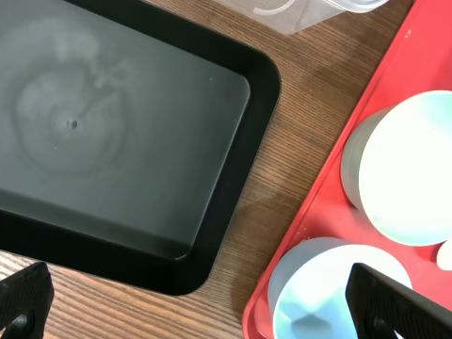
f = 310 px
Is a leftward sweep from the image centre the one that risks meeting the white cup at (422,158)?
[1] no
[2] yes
1
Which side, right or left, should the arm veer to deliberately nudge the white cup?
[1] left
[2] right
2
